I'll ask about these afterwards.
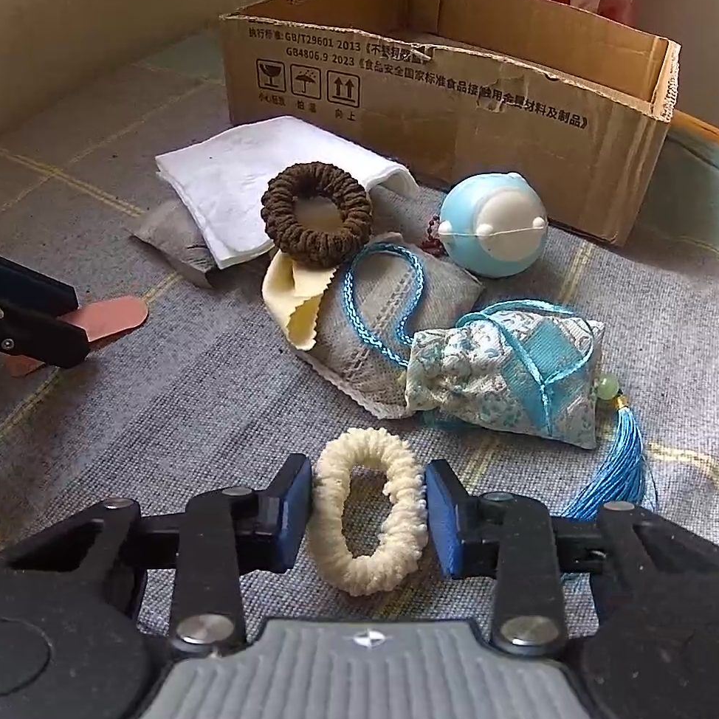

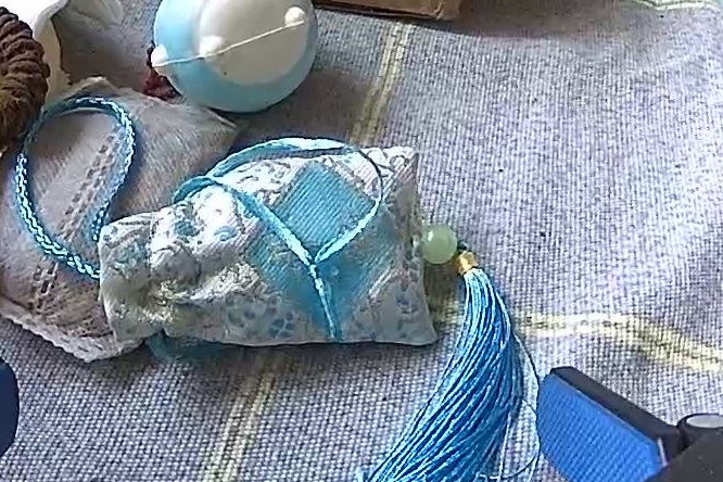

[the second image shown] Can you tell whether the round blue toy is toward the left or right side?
left
